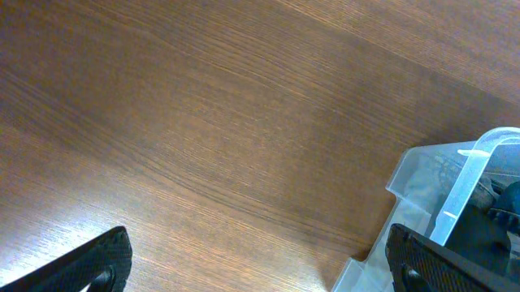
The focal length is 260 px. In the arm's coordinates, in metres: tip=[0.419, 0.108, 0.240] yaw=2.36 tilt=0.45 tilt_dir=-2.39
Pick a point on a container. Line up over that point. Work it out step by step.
Container: pixel (439, 173)
Going straight down, the gripper lands at: (256, 170)
Offset right in the picture ≈ 0.192 m
Offset up in the picture ≈ 0.007 m
Picture right, in the arm's axes = (cos(yaw), sin(yaw)) = (cos(2.36), sin(2.36)) = (-0.710, 0.704)
Picture up, in the arm's axes = (-sin(yaw), cos(yaw)) = (-0.704, -0.710)
Move = offset right × picture right + offset up × picture up = 0.192 × (-0.710, 0.704) + 0.007 × (-0.704, -0.710) = (-0.141, 0.130) m
Target = tip + move = (0.419, 0.108) + (-0.141, 0.130) = (0.278, 0.238) m
Distance to move = √((-0.141)² + 0.130²) = 0.192 m
Lined up before the move (within 0.02 m)? 0.192 ≥ 0.02, so no
